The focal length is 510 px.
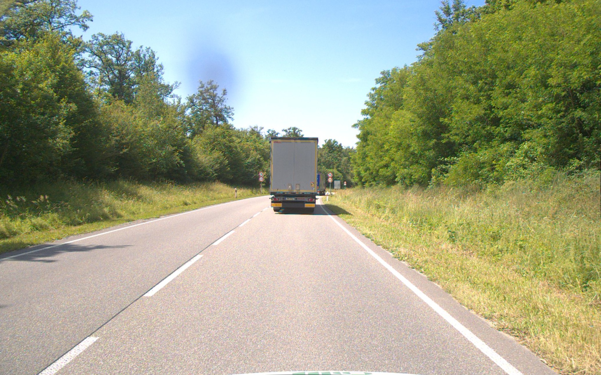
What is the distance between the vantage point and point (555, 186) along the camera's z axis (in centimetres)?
1635

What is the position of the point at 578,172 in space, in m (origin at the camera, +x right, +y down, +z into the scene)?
(8.92, -0.36, 16.51)

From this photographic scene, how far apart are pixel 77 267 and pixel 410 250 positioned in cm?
714

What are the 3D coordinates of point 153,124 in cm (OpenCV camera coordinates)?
(-1336, -507, 4454)

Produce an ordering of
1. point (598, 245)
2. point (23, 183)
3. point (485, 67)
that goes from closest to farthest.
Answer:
point (598, 245)
point (485, 67)
point (23, 183)

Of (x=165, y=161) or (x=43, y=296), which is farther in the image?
(x=165, y=161)

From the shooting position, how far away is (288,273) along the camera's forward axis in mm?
8791

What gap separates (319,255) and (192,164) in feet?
169

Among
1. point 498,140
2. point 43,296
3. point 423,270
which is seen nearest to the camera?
point 43,296

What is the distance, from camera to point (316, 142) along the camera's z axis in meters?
26.1

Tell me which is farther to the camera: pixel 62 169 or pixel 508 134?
pixel 62 169

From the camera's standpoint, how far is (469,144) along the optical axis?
101ft

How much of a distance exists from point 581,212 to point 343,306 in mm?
9471

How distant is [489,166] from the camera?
968 inches

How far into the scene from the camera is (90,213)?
20.3 m

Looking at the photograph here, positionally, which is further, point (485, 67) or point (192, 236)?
point (485, 67)

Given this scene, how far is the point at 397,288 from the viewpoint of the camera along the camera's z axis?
765 centimetres

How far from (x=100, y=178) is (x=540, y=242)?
3124 cm

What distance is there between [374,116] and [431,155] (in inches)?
897

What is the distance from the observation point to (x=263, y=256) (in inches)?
425

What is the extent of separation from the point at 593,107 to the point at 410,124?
14913mm

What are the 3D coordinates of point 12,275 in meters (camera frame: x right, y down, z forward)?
(-4.92, 1.46, 8.48)

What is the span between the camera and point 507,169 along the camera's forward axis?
21141 millimetres
